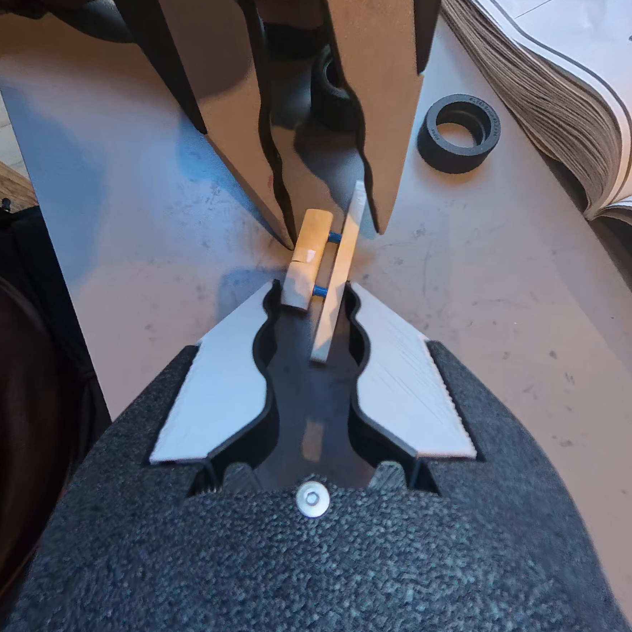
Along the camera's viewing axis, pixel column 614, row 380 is six inches out.
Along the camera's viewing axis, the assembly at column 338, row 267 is six inches out.
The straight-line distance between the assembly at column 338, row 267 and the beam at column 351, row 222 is one inch.
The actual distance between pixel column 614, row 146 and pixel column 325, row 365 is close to seven inches.
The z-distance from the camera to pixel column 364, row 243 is six inches.
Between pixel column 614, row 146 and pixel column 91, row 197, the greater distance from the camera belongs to pixel column 91, row 197.
